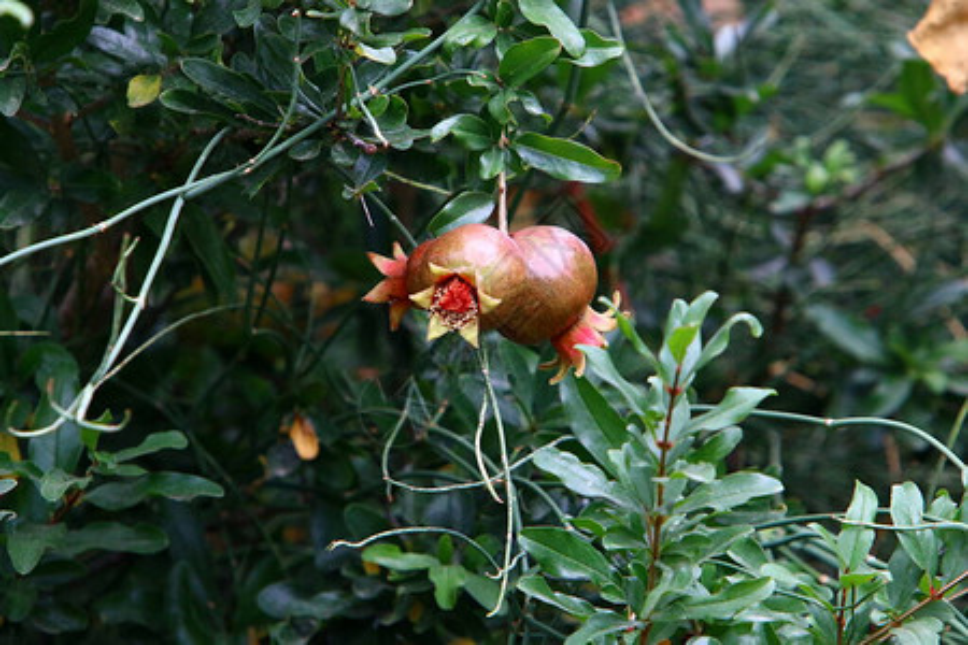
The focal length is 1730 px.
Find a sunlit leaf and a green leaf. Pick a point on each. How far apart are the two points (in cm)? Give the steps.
Sunlit leaf: at (564, 158), depth ≈ 74.5 cm
Green leaf: at (151, 489), depth ≈ 79.0 cm
Difference in the image plane ≈ 23.8 cm
Depth difference = 79.0 - 74.5 = 4.5 cm
Total distance = sqrt(difference in the image plane^2 + depth difference^2) = sqrt(23.8^2 + 4.5^2) = 24.2 cm
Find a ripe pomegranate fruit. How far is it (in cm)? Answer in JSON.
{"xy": [500, 289], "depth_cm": 68.4}
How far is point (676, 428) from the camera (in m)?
0.668
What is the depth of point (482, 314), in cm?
68.7
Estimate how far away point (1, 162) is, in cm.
80.3
